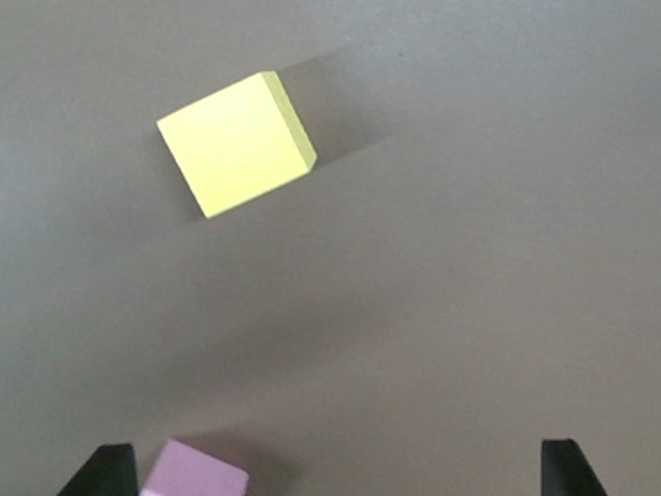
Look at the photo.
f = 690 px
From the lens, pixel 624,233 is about 17.1 inches away.
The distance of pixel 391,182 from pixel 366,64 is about 2.9 inches.
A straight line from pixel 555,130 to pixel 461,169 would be 2.5 inches long.
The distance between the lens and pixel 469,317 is 17.9 inches.
